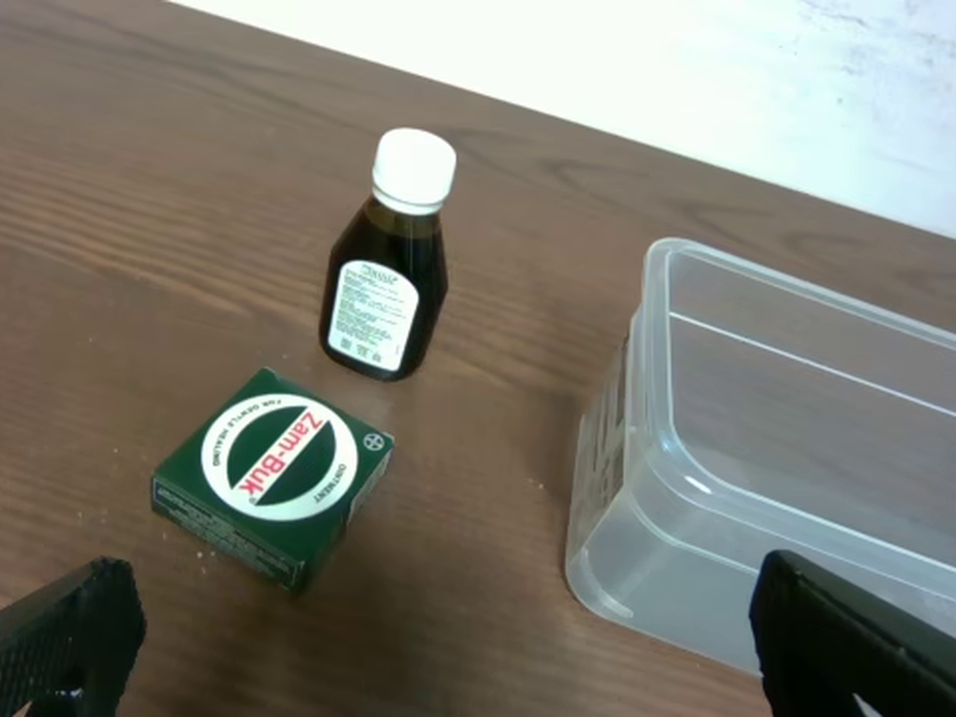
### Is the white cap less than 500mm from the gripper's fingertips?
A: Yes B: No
A: Yes

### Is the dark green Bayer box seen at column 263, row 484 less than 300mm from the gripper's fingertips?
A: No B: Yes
B: Yes

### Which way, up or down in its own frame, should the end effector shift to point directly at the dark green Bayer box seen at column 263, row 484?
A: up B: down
B: down

